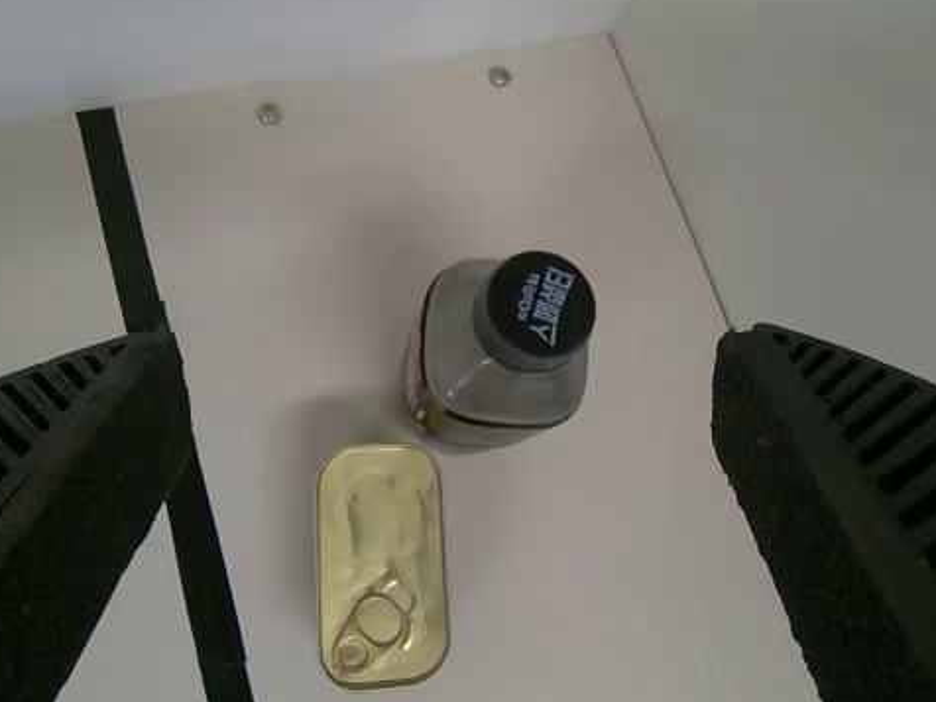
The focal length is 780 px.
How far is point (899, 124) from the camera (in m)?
0.323
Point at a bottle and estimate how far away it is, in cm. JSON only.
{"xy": [498, 341], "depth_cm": 25.5}
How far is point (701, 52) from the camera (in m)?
0.431
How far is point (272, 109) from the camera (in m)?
0.437
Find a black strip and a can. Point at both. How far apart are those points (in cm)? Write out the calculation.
Black strip: at (201, 565), depth: about 35.7 cm
Can: at (380, 516), depth: about 33.7 cm
Gap across the image: about 9.2 cm
Depth gap = 35.7 - 33.7 = 2.0 cm
Total distance = sqrt(gap across the image^2 + depth gap^2) = sqrt(9.2^2 + 2.0^2) = 9.4 cm
